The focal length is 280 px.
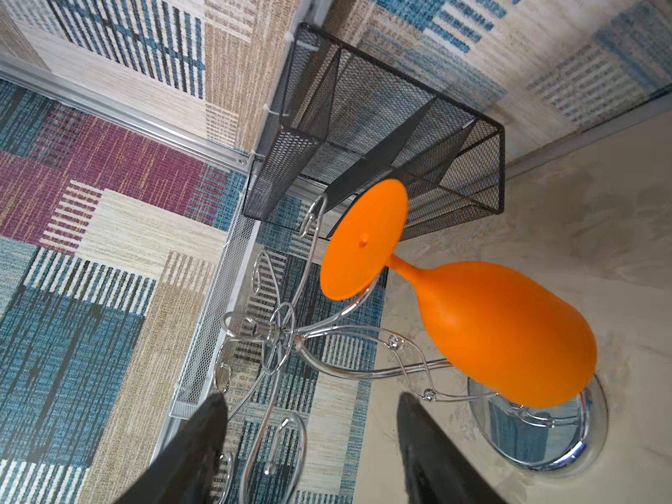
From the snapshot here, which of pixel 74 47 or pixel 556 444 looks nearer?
pixel 556 444

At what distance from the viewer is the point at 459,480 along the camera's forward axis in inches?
2.51

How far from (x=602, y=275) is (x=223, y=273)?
0.585 m

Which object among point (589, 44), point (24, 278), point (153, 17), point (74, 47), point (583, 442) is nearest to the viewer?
point (583, 442)

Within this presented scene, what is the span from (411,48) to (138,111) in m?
0.555

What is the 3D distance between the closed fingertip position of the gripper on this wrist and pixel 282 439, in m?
0.634

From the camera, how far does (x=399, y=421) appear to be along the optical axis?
0.097 m

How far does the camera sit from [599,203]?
0.363 meters

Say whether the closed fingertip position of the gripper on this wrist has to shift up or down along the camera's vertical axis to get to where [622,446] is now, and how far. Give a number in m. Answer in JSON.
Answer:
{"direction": "down", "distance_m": 0.118}

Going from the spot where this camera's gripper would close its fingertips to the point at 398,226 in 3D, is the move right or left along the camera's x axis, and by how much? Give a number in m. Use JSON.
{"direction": "right", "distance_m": 0.040}

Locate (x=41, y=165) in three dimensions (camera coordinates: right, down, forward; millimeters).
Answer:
(-579, -160, 502)

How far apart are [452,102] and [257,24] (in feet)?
0.876

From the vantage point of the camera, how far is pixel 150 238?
0.567 m

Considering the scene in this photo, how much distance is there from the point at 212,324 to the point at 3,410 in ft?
1.158

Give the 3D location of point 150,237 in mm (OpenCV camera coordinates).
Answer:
(-396, -29, 567)

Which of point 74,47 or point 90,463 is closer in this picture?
point 74,47

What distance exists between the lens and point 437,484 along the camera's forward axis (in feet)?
0.226

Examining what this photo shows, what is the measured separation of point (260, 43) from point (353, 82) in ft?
0.461

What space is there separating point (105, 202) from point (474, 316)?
67.6 centimetres

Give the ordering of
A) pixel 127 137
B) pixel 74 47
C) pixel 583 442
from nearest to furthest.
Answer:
pixel 583 442, pixel 74 47, pixel 127 137

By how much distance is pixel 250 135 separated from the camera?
22.71 inches

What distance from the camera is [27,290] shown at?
18.32 inches

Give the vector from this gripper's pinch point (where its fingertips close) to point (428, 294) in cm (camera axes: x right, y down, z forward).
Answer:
(7.0, -2.3, 10.2)

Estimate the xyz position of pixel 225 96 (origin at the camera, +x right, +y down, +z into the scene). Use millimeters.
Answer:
(-198, -257, 483)

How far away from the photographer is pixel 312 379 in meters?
0.669

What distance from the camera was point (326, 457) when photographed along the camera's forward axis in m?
0.656

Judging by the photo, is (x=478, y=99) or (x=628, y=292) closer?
(x=628, y=292)
